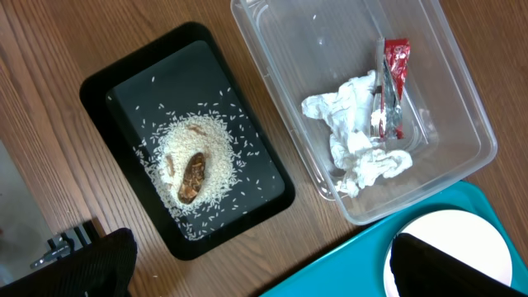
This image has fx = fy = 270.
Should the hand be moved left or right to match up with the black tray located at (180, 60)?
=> left
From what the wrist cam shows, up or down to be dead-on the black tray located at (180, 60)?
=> up
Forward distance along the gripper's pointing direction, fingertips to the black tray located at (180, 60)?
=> 31.3 cm
